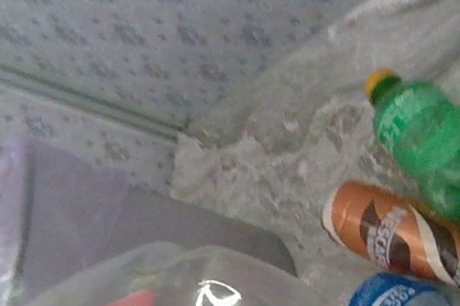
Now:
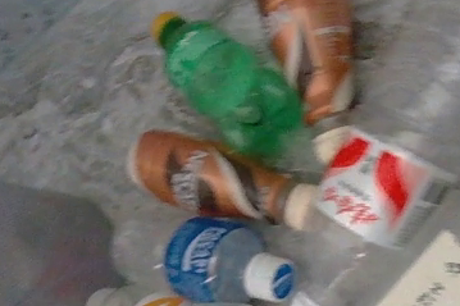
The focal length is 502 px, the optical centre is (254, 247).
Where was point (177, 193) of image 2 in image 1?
[371, 247]
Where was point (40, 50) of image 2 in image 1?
[250, 92]
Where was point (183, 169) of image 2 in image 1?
[379, 224]
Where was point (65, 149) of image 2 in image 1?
[260, 184]
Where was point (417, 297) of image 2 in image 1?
out of view
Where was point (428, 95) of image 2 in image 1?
out of view
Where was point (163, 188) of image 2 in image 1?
[356, 239]
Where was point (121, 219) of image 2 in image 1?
[304, 259]
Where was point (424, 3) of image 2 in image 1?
out of view
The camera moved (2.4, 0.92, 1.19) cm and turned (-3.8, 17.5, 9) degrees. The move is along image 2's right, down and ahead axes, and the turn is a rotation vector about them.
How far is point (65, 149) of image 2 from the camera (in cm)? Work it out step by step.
In image 1: (260, 184)
Lens distortion: small
Corrected for the turn = (260, 184) rotated by (3.8, -17.5, -9) degrees = (89, 158)
Disparity in x = 89 - 65 = 24 px
Pixels from centre = 89 - 254 = -165 px
Depth = (focal length × move right - pixels from centre × move ahead) / disparity = (502 × 2.4 - (-165) × 1.19) / 24 = (1204.8 - (-196.35)) / 24 = 1401.15 / 24 = 58.4 cm
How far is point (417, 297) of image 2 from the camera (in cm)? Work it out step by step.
In image 1: out of view, so can't triangulate
Estimated depth ≈ 25.0 cm
